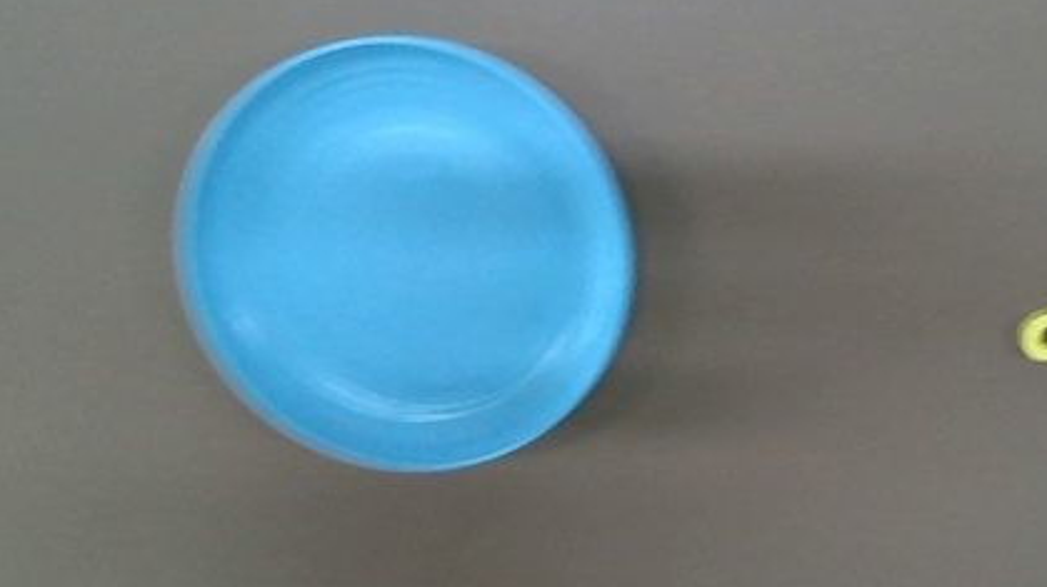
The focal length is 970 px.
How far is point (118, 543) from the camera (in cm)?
49.8
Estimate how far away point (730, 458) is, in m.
0.483
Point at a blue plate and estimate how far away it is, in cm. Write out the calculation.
Pixel: (406, 261)
Endpoints: (178, 253), (633, 253)
Apparent size = 633 - 178 = 455 px
Real size ~ 19.9 cm
Distance from the camera = focal length * real size / apparent size = 970 * 19.9 / 455 = 42.4 cm
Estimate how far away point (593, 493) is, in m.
0.489
